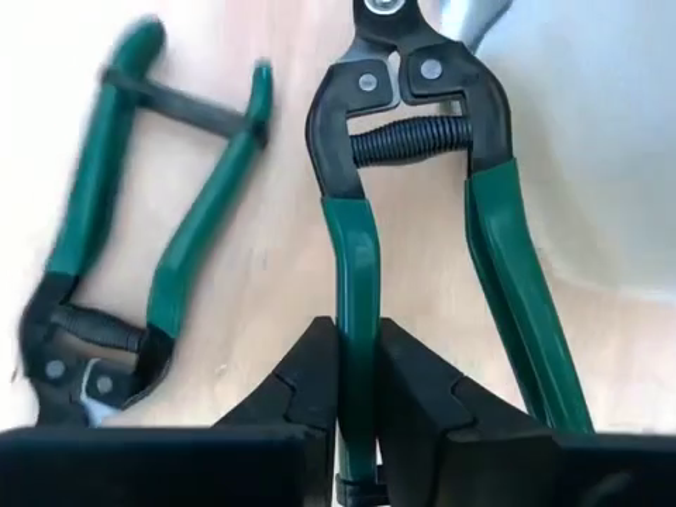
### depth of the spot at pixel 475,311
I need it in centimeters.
16.5 cm

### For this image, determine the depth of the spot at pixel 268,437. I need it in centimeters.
3.5 cm

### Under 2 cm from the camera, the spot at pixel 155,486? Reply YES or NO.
NO

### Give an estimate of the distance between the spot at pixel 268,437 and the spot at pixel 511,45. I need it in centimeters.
16.8 cm

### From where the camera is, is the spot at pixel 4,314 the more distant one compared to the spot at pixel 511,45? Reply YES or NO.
NO

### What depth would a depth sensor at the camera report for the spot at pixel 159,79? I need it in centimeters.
15.1 cm

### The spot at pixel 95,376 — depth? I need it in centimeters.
13.3 cm

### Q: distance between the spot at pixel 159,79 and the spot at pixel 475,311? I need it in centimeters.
13.6 cm

